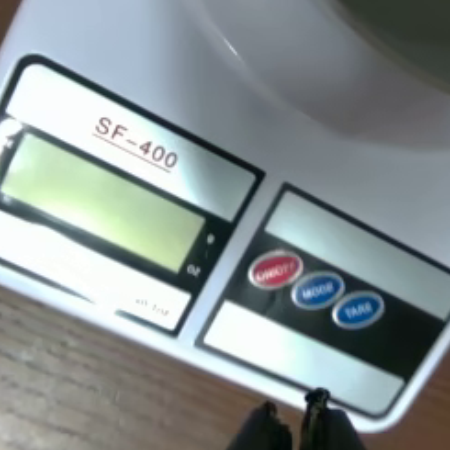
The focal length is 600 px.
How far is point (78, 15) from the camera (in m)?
0.147
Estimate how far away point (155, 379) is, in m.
0.191
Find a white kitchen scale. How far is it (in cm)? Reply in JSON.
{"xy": [281, 245], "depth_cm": 17.1}
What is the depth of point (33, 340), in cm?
18.1
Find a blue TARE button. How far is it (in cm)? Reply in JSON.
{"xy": [359, 309], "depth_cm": 18.1}
